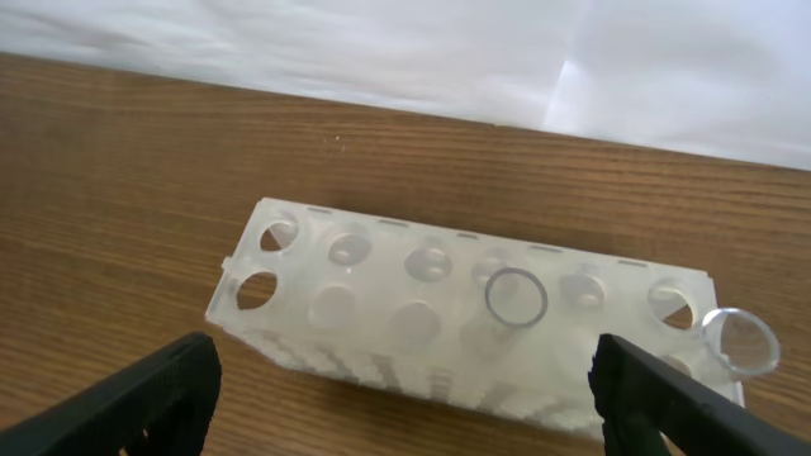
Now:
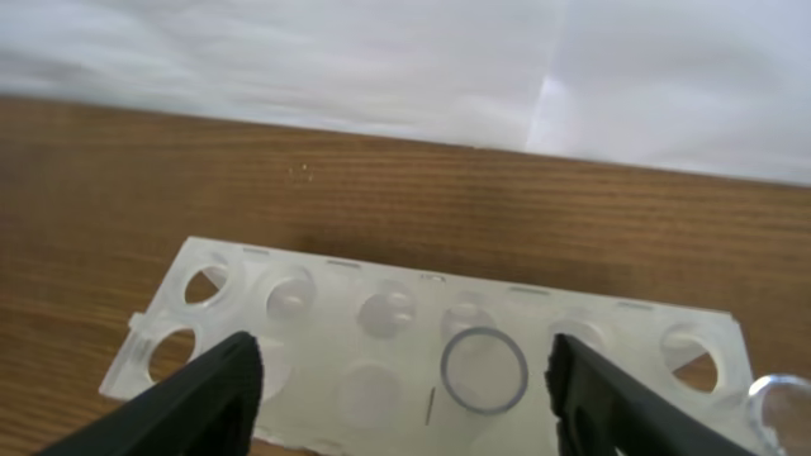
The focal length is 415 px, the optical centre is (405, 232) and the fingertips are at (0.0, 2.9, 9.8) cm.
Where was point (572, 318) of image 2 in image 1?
[579, 272]
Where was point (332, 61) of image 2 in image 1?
[367, 40]
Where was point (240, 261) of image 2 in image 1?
[306, 218]
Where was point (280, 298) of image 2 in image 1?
[333, 251]
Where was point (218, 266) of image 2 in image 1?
[284, 222]
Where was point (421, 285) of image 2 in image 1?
[457, 242]
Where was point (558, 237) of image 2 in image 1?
[568, 209]
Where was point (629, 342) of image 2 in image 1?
[624, 292]
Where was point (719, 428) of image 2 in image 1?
[684, 354]
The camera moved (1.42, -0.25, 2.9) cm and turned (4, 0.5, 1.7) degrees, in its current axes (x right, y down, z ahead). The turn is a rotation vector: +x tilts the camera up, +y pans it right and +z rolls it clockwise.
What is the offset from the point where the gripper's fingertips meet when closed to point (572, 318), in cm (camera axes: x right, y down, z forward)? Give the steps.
Same point in image 1: (579, 272)
Lens distortion: small
Corrected for the turn = (579, 272) rotated by (-4, -0.5, -1.7) degrees = (578, 296)
Parallax in y = 296 − 318 = -22 px
Pixels from centre = 296 − 232 = 64 px
Depth = (focal length × move down − pixels from centre × move ahead) / parallax = (415 × (-0.25) − 64 × 2.9) / (-22) = (-103.75 − 185.6) / (-22) = -289.35 / (-22) = 13.2 cm
Right of the camera = (x − centre x) × depth / focal length = (572 − 405) × 13.2 / 415 = 5.3 cm
Down from the camera = (y − centre y) × depth / focal length = (318 − 232) × 13.2 / 415 = 2.7 cm
From the fingertips = (right, down, depth) − fingertips = (5.3, 2.7, 13.2) − (0.0, 2.9, 9.8) = (5.3, -0.2, 3.4) cm
Would closing now pinch that exact spot? no
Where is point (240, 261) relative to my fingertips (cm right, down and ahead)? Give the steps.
Same point in image 1: (306, 218)
Lens distortion: small
Corrected for the turn = (306, 218) rotated by (-4, -0.5, -1.7) degrees = (302, 250)
Parallax in x = 302 − 240 = 62 px
Pixels from centre = 302 − 405 = -103 px
Depth = (focal length × move right − pixels from centre × move ahead) / parallax = (415 × 1.42 − (-103) × 2.9) / 62 = (589.3 − (-298.7)) / 62 = 888 / 62 = 14.3 cm
Right of the camera = (x − centre x) × depth / focal length = (240 − 405) × 14.3 / 415 = -5.7 cm
Down from the camera = (y − centre y) × depth / focal length = (261 − 232) × 14.3 / 415 = 1.0 cm
From the fingertips = (right, down, depth) − fingertips = (-5.7, 1.0, 14.3) − (0.0, 2.9, 9.8) = (-5.7, -1.9, 4.5) cm
Would closing now pinch that exact spot? no
